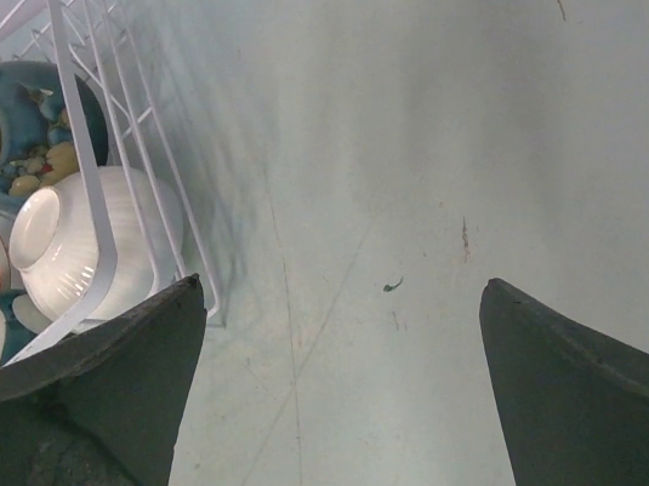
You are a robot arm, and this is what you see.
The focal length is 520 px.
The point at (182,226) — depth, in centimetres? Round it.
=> 39 centimetres
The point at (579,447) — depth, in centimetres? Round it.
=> 9 centimetres
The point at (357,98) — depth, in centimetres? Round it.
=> 33 centimetres
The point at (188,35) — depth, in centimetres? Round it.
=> 46 centimetres
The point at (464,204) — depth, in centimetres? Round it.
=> 27 centimetres
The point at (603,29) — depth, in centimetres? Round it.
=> 26 centimetres
